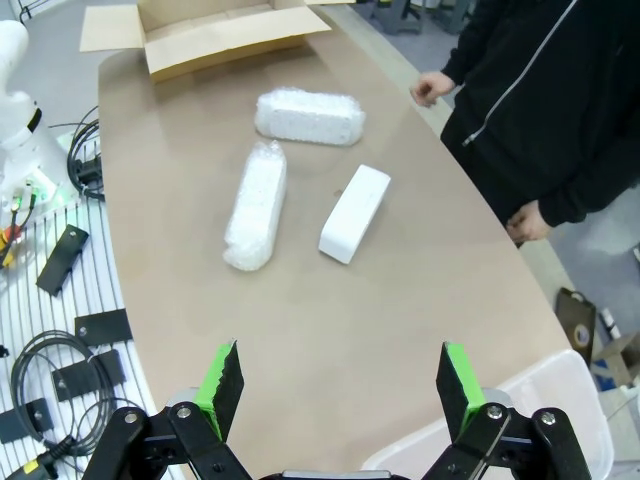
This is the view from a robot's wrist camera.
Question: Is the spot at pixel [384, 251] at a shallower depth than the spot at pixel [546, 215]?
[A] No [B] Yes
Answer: [B]

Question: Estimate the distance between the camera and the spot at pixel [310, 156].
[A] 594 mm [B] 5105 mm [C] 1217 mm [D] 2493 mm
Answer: [A]

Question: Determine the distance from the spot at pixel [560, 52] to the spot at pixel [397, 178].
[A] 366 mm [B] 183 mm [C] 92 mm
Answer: [A]

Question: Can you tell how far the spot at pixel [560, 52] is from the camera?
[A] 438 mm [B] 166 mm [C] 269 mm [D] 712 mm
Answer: [A]

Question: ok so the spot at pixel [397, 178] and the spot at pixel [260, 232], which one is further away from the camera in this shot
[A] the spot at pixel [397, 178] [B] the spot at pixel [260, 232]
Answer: [A]

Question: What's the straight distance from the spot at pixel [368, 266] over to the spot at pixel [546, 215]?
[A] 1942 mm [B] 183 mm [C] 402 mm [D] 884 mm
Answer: [C]

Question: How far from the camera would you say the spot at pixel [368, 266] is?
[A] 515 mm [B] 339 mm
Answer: [A]

